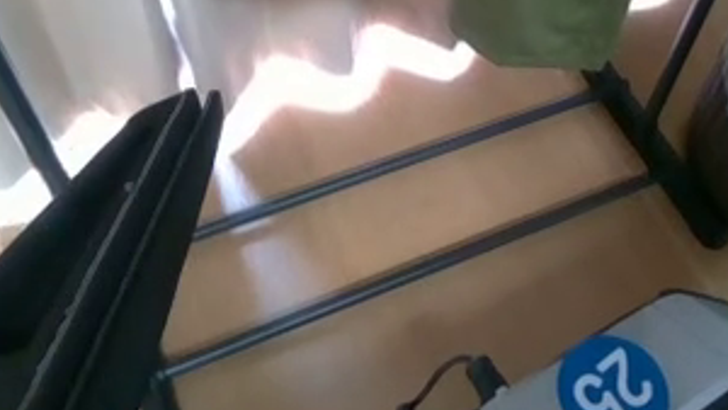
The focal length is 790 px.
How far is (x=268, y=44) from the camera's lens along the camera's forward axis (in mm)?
1029

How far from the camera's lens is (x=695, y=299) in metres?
0.733

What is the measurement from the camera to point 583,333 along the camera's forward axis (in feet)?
3.322

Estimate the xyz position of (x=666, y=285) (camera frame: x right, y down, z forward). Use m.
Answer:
(0.406, 0.109, 1.046)

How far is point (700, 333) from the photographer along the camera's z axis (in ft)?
2.337

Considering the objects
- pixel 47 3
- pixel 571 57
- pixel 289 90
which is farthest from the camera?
pixel 289 90

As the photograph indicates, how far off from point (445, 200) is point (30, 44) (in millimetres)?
555

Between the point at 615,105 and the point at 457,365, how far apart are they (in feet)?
1.599

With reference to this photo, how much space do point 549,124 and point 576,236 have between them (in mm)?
194

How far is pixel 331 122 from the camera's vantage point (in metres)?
1.165

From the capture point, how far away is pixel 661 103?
1.113 metres

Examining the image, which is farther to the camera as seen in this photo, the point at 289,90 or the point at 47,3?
the point at 289,90

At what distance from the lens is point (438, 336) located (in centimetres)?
101.0

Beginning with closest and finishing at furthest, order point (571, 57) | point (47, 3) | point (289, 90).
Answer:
1. point (571, 57)
2. point (47, 3)
3. point (289, 90)

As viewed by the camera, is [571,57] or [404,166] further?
[404,166]

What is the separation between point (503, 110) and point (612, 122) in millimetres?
172

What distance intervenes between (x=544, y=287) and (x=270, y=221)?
0.379 meters

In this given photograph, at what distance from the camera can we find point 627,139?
1.170 m

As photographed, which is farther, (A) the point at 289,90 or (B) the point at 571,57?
(A) the point at 289,90

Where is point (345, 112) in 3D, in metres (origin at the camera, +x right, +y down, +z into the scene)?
(-0.029, -0.138, 1.173)

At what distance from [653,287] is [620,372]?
391mm

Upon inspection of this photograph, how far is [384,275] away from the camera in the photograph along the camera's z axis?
1054mm

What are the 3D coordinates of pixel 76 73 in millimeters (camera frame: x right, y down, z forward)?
(-341, -157, 963)
